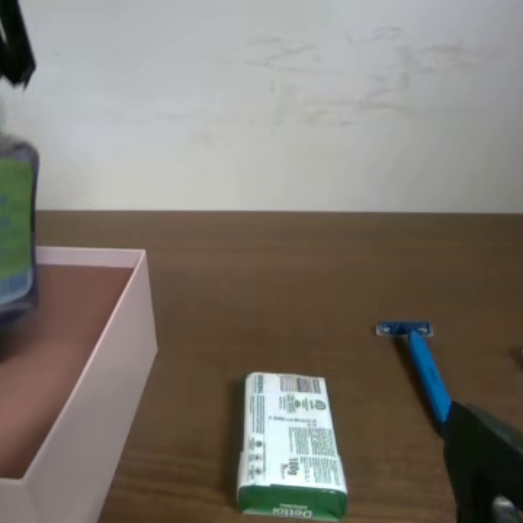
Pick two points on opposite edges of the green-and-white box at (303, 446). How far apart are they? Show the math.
Actual size ≈ 5.1 cm
Edge pixels: (243, 443), (336, 449)
Size in pixels = √((336 − 243)² + (449 − 443)²) = 93 px
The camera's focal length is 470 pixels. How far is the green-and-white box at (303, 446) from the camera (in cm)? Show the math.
Depth = focal length × actual size ÷ size in pixels = 470 × 5.1 ÷ 93 = 25.8 cm
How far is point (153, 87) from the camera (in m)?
0.57
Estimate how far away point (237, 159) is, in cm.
59.7
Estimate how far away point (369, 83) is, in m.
0.53
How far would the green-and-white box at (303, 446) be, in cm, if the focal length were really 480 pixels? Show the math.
Depth = focal length × actual size ÷ size in pixels = 480 × 5.1 ÷ 93 = 26.3 cm
